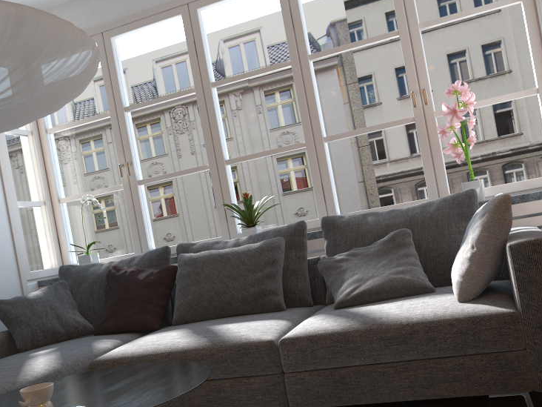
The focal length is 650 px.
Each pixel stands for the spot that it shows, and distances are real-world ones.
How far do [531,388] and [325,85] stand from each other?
58.4 meters

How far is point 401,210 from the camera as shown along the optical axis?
3.51 meters

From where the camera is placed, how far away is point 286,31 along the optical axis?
4279 mm

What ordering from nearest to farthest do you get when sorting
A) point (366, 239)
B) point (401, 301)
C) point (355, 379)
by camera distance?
point (355, 379), point (401, 301), point (366, 239)

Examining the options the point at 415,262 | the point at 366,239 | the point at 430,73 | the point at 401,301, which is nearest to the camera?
the point at 401,301

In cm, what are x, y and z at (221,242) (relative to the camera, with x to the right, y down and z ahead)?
(-29, 23, 385)

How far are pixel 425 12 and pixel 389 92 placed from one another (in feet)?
23.1

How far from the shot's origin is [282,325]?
9.78ft

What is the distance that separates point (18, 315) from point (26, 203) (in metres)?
1.17

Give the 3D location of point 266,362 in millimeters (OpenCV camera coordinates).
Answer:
(-17, 669, 2733)

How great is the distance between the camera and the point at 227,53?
62.5m

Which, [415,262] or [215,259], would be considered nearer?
[415,262]

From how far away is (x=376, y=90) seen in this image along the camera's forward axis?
5894 cm

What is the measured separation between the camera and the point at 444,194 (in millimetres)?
3984

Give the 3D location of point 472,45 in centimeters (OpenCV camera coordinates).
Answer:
(1634, -1280, 5523)

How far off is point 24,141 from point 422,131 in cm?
3864

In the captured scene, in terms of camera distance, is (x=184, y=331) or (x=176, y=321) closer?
(x=184, y=331)

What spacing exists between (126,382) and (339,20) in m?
59.3

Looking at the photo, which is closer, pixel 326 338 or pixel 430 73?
pixel 326 338

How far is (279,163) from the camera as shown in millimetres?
61509

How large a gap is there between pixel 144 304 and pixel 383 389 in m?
1.59

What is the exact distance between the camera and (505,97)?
3890mm

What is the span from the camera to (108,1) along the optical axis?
4692 millimetres
